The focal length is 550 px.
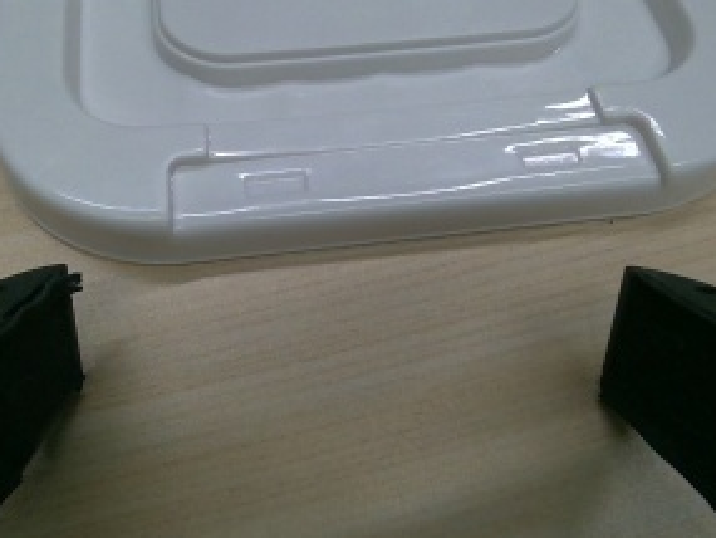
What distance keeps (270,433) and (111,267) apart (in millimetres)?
45

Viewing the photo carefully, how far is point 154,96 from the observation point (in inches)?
4.44

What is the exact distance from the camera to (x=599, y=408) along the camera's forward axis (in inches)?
3.97

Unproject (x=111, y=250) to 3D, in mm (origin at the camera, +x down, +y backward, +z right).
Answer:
(-4, -100, -47)

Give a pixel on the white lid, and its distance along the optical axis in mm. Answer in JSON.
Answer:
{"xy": [388, 147], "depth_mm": 107}

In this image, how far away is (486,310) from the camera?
10.7 cm

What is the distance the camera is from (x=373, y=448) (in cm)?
9.3

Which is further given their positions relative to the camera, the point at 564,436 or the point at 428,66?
the point at 428,66

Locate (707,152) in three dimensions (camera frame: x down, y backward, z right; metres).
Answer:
(-0.023, -0.113, 0.067)

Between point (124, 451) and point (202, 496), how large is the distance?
0.015 meters

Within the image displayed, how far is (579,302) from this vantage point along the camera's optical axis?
0.110m

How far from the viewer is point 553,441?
0.320 ft

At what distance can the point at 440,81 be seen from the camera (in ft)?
0.401

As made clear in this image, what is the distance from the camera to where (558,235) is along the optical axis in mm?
116

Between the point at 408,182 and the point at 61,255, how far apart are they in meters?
0.070

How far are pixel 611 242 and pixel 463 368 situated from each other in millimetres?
42

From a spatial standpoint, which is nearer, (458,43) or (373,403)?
(373,403)
